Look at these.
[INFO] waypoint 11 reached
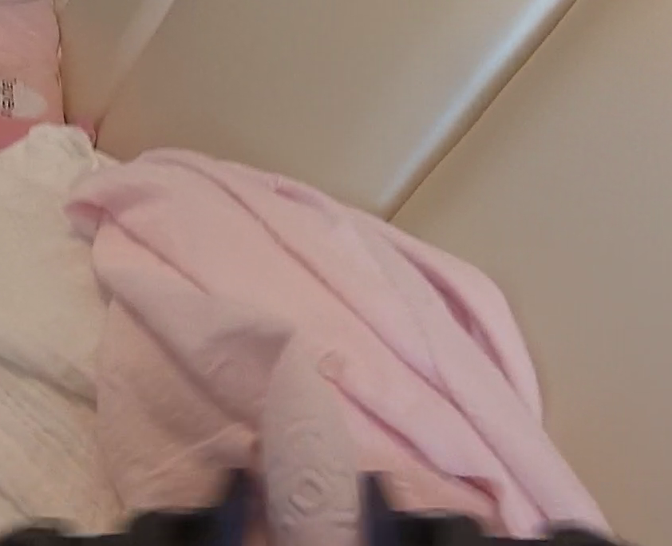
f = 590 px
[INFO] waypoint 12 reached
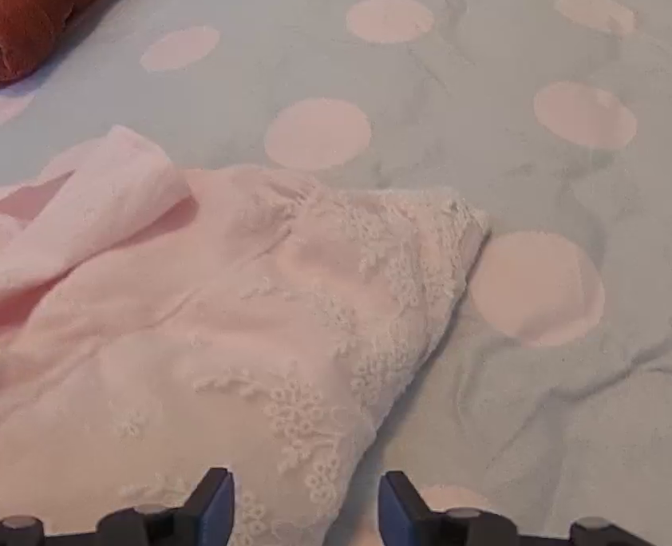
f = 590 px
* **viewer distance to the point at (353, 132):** 0.382 meters
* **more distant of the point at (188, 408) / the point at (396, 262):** The point at (396, 262)
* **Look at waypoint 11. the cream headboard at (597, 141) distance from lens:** 0.316 meters
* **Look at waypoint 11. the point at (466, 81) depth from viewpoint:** 0.378 meters
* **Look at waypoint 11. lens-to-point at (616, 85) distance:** 0.312 meters
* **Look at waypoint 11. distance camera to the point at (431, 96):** 0.393 meters
